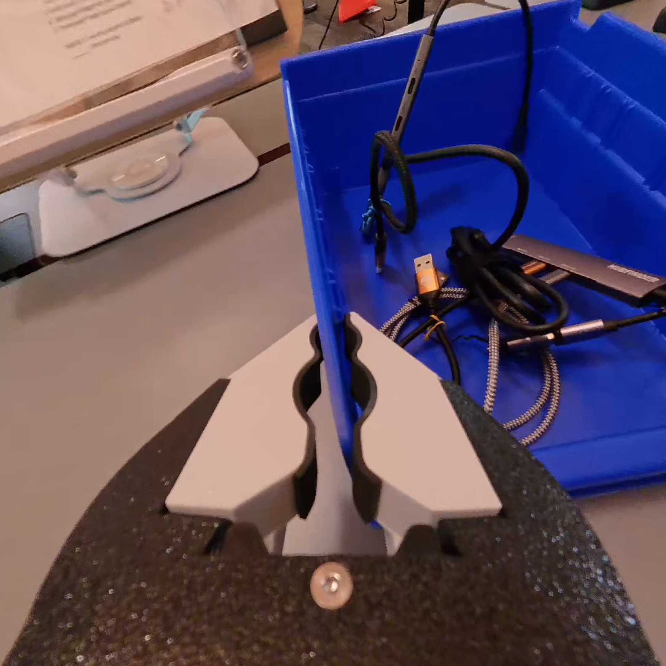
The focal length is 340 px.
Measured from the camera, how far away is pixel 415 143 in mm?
303

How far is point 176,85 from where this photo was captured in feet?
0.807

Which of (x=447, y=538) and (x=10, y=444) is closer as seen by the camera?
(x=447, y=538)

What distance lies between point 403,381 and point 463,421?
1.9cm

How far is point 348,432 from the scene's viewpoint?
0.347ft

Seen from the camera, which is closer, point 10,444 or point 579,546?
point 579,546

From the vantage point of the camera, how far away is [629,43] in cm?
21.1

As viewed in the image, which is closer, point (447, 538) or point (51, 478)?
point (447, 538)

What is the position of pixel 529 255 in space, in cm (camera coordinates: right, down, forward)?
(12.6, -4.9, 22.3)

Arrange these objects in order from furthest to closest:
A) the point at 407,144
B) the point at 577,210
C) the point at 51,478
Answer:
the point at 407,144
the point at 577,210
the point at 51,478

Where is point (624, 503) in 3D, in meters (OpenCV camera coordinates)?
(0.141, 0.083, 0.161)

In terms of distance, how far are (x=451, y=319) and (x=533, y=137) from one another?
187 mm

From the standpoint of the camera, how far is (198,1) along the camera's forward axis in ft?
0.823

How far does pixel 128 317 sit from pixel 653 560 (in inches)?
13.82

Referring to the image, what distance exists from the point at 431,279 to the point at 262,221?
177 millimetres

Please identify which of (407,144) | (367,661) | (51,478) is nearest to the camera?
(367,661)

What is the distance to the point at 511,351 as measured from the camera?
0.641ft

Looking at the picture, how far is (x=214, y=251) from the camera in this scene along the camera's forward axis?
12.06 inches

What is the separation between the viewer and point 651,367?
0.636ft

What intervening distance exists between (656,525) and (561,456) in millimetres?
80

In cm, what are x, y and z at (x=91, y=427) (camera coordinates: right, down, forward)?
(-16.0, 6.3, 22.1)

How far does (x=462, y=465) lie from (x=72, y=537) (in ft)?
0.249

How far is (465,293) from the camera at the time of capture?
22.3cm
